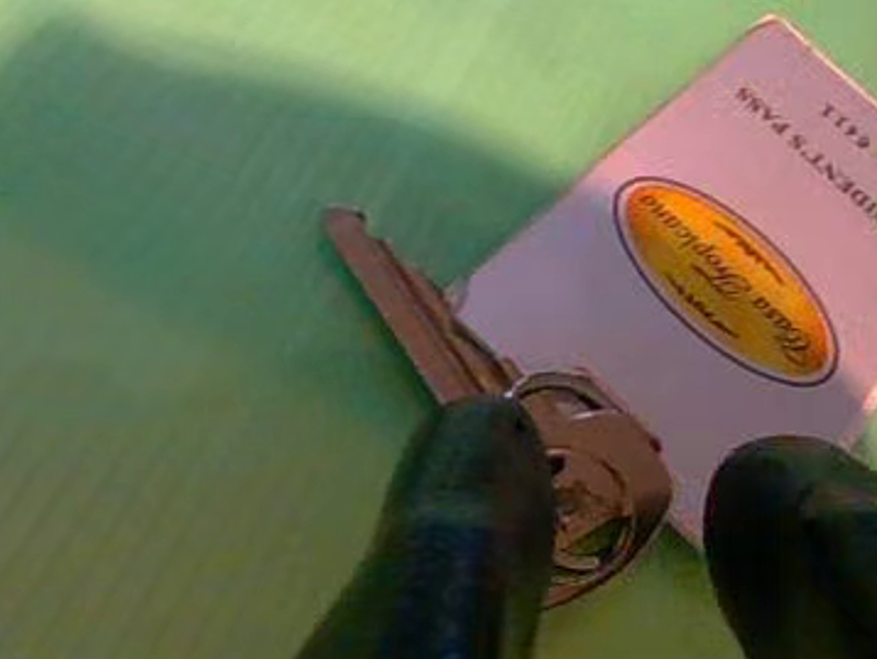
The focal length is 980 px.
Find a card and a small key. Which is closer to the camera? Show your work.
Card: pixel (760, 256), depth ~ 14.0 cm
Small key: pixel (608, 466), depth ~ 11.5 cm
Depths: 11.5 < 14.0
Answer: small key
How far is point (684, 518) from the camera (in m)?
0.118
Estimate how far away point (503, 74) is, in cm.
13.9
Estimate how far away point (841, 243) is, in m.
0.147
